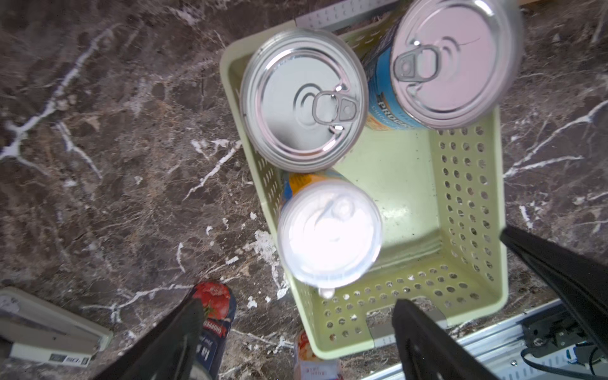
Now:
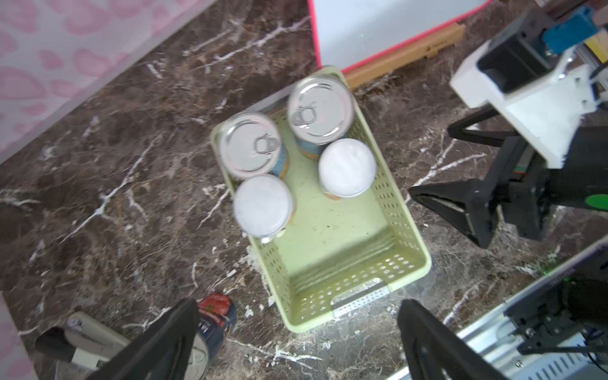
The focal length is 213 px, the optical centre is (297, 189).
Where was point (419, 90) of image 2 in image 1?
[545, 44]
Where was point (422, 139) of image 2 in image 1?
[519, 122]
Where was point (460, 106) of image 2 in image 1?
[585, 84]
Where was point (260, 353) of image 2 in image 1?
[261, 342]
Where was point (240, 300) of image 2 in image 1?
[242, 290]
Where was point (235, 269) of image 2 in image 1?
[237, 256]
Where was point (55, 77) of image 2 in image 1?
out of view
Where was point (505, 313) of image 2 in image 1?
[521, 322]
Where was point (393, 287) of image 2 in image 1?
[453, 322]
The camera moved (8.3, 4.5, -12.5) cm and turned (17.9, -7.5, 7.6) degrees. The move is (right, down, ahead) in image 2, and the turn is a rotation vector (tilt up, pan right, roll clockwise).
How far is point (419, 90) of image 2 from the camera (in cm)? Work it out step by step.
Match in image 1: (545, 44)
Lens distortion: small, but non-square pixels can throw off triangulation
Depth by eye ≈ 36.9 cm
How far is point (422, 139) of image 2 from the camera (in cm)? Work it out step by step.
Match in image 1: (519, 122)
Lens distortion: small
Without the rotation = (519, 122) rotated by (-17.9, 7.5, -7.6) degrees = (558, 153)
Parallax in x = 558 − 422 = 136 px
Pixels from centre = 558 − 297 = 261 px
Depth = (focal length × move right − pixels from centre × move ahead) ÷ parallax = (213 × 8.3 − 261 × (-12.5)) ÷ 136 = (1767.9 − (-3262.5)) ÷ 136 = 5030.4 ÷ 136 = 37.0 cm
